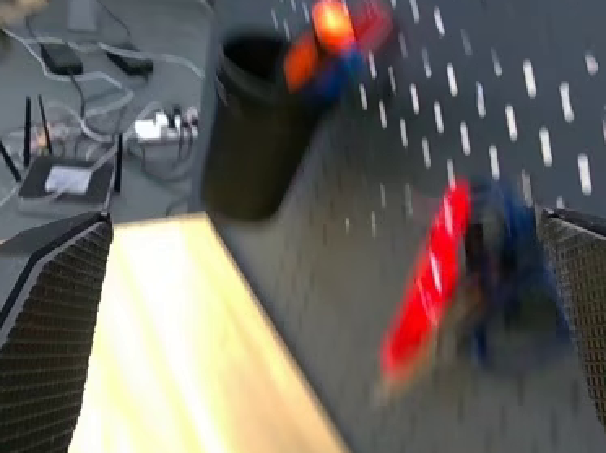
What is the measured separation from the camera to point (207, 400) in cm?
51.4

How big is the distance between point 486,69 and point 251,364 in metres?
0.346

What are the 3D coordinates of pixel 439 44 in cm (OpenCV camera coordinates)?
(6.6, -8.9, 31.0)

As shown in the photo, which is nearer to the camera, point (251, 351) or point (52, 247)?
point (52, 247)

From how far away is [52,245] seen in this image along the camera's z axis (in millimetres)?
83

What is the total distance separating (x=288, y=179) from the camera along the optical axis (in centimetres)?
38.8

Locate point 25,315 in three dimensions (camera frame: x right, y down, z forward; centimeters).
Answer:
(-3.1, 1.0, 7.1)

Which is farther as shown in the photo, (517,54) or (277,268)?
(277,268)

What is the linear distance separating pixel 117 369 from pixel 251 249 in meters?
0.169

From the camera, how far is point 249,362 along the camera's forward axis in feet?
1.805

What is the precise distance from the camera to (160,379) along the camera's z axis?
0.523m

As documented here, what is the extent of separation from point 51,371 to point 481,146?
25.2cm

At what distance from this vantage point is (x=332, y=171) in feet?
1.458

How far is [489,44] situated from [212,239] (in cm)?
43.9

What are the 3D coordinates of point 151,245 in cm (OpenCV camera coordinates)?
(-15.4, 2.0, 64.9)

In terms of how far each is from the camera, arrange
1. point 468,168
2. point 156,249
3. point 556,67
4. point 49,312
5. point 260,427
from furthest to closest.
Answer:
point 156,249 > point 260,427 > point 468,168 > point 556,67 > point 49,312

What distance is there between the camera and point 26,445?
7.1cm

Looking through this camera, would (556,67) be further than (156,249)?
No

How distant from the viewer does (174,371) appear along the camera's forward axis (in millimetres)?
532

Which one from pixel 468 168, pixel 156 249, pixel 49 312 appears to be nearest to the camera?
pixel 49 312

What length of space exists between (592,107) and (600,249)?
17.1 cm

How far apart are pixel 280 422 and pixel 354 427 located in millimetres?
59

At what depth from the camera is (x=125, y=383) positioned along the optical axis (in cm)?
51.4
